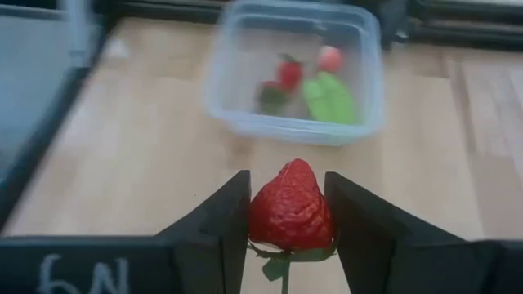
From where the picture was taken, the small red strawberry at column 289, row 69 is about 32.0 cm away.
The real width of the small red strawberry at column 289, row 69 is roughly 3.2 cm.
